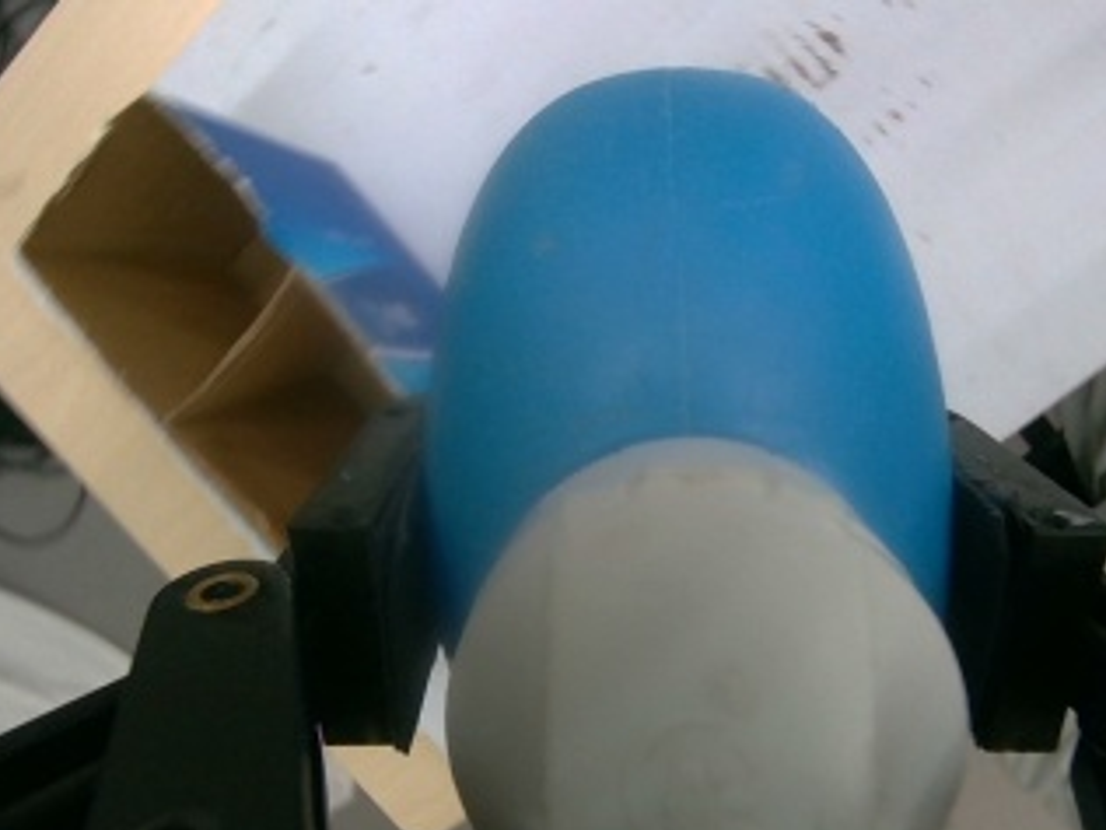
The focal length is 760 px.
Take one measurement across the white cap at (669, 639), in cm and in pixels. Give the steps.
Actual size ≈ 3.9 cm
Endpoints: (463, 639), (946, 639)
Apparent size = 946 - 463 = 483 px
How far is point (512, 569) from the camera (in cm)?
6.1
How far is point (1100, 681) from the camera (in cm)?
7.3
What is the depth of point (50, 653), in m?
1.369
